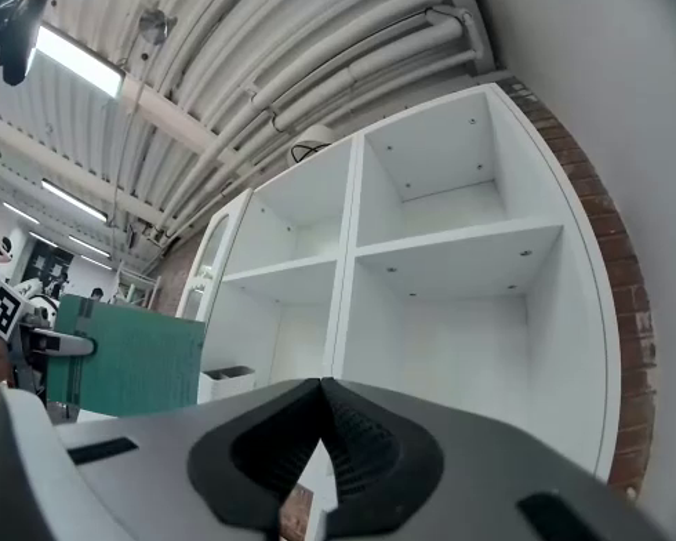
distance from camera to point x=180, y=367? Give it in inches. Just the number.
10.1
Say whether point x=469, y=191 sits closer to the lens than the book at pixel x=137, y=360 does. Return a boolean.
False
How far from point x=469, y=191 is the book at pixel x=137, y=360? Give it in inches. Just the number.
30.6
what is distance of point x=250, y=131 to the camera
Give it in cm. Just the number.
141.2
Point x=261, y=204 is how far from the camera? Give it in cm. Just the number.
67.2
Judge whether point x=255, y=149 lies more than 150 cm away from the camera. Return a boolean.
False
